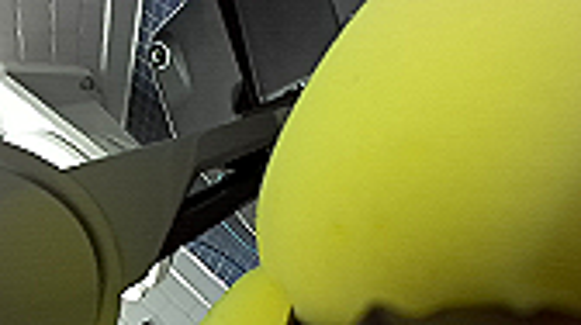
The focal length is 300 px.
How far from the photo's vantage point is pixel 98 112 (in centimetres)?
101.9

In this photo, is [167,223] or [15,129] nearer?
[167,223]

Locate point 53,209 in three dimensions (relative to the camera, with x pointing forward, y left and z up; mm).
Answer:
(120, 91, -18)

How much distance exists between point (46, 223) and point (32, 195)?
0.012 m

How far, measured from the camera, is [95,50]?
974mm

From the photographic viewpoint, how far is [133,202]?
0.576 feet

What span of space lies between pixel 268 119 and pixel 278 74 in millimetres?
250

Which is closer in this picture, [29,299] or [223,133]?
[29,299]

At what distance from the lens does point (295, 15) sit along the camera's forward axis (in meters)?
0.490

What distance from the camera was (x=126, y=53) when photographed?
105.4 centimetres

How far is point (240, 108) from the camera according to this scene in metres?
0.534

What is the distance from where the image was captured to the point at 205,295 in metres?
1.119

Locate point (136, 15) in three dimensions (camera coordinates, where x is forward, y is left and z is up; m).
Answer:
(1.002, 0.485, 0.499)

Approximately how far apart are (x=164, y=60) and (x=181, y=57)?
0.042 m

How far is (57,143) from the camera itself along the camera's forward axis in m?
0.697

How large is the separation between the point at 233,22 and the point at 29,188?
1.653ft

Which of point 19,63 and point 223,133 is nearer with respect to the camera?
point 223,133
